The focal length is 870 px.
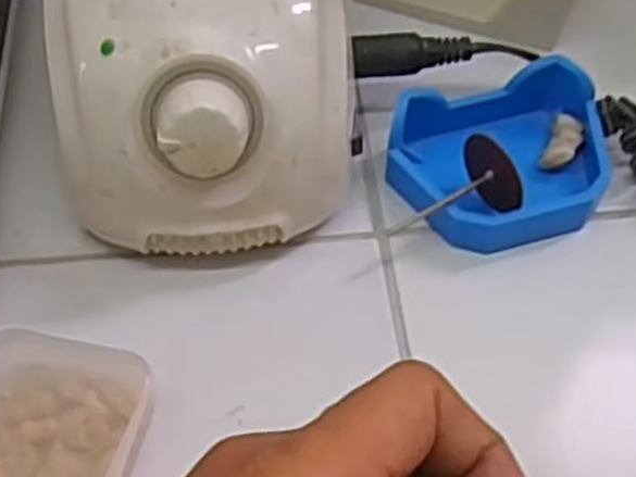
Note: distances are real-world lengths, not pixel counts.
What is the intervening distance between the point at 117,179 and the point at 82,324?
0.163 ft

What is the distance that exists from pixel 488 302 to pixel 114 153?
0.136 meters

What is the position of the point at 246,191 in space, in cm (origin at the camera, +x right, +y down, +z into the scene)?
(-2.4, -1.5, 28.8)

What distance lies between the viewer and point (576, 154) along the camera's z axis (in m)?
0.332

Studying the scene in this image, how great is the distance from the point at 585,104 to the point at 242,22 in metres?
0.139

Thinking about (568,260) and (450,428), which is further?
(568,260)

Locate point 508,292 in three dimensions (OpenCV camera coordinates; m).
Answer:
(0.066, 0.019, 0.305)

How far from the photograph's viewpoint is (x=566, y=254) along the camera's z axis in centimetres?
31.5

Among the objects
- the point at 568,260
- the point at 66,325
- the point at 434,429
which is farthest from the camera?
the point at 568,260

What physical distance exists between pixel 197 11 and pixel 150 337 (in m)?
0.106

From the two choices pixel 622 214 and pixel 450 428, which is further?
pixel 622 214

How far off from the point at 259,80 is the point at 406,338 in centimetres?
9.7

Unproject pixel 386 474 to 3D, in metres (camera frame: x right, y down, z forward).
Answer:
(0.015, 0.053, 0.190)

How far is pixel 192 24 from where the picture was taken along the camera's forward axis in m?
0.275

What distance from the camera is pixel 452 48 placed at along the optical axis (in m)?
0.338

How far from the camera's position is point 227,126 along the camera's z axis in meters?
0.264

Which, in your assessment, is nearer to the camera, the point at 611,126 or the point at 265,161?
the point at 265,161

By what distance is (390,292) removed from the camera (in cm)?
30.5

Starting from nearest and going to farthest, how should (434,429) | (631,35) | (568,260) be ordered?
(434,429) < (568,260) < (631,35)

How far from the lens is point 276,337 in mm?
294

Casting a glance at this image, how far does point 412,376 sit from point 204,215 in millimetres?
106

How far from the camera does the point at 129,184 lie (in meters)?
0.285

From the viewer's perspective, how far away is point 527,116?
1.159ft
